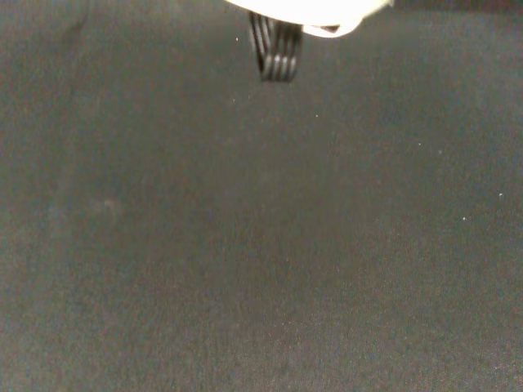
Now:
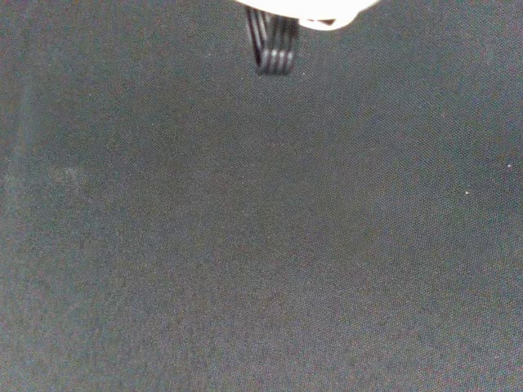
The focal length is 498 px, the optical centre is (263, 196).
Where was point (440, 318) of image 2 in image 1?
[444, 332]
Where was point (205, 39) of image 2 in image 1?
[230, 87]
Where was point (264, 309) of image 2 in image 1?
[283, 326]
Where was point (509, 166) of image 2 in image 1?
[500, 195]
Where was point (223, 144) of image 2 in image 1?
[246, 177]
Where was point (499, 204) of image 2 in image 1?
[493, 229]
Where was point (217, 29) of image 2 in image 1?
[241, 79]
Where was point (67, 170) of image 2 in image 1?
[106, 202]
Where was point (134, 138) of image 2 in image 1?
[166, 173]
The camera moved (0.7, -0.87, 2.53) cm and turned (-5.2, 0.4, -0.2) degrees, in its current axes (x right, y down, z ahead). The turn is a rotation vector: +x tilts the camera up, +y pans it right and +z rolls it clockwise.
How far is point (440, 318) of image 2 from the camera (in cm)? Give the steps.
Match in image 1: (444, 332)
Lens distortion: small
Without the rotation = (444, 332) rotated by (5.2, -0.4, 0.2) degrees = (436, 285)
Parallax in y = 285 - 318 = -33 px
Pixels from centre = 285 - 196 = 89 px
Depth = (focal length × move down - pixels from centre × move ahead) / parallax = (498 × (-0.87) - 89 × 2.53) / (-33) = (-433.26 - 225.17) / (-33) = -658.43 / (-33) = 20.0 cm
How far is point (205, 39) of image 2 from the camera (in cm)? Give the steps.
Match in image 1: (230, 87)
Lens distortion: small
Without the rotation = (230, 87) rotated by (5.2, -0.4, 0.2) degrees = (226, 38)
Parallax in x = 226 - 205 = 21 px
Pixels from centre = 226 - 263 = -37 px
Depth = (focal length × move right - pixels from centre × move ahead) / parallax = (498 × 0.7 - (-37) × 2.53) / 21 = (348.6 - (-93.61)) / 21 = 442.21 / 21 = 21.1 cm
